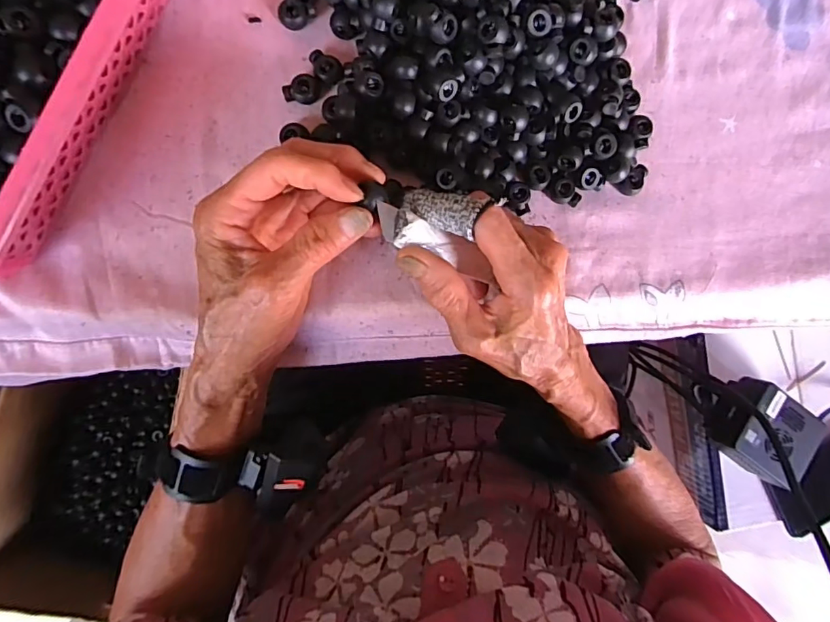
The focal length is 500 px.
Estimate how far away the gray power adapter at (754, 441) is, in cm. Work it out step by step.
Endpoints: (715, 400), (809, 467)
Physical span ≈ 11.3 cm
Span in pixels = √((809 − 715)² + (467 − 400)²) = 115 px
Depth = focal length × physical span / span in pixels = 500 × 11.3 / 115 = 49.1 cm
